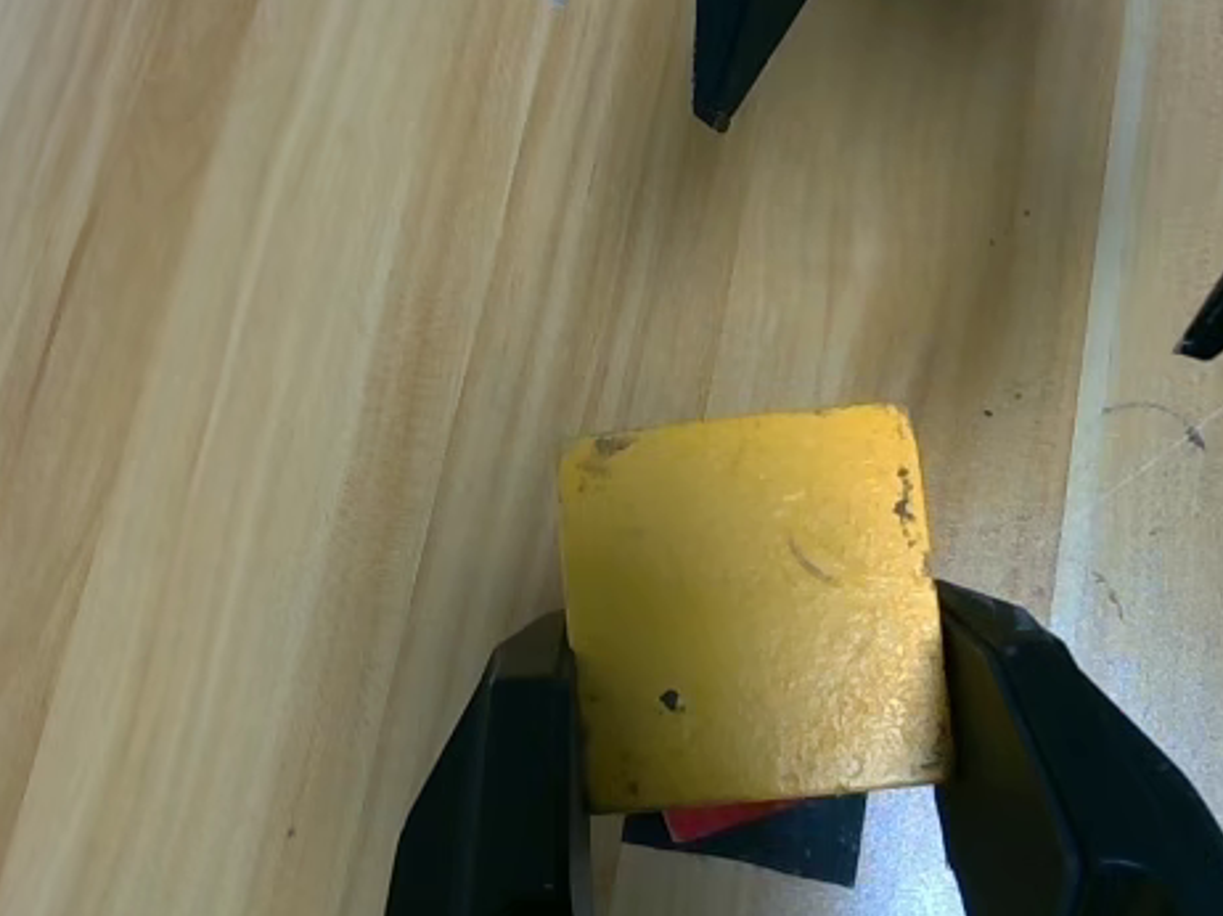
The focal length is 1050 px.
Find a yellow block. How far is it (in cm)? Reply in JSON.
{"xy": [750, 589], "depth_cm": 11.2}
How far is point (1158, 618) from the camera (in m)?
0.217
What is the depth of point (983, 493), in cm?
22.5
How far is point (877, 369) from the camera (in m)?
0.233
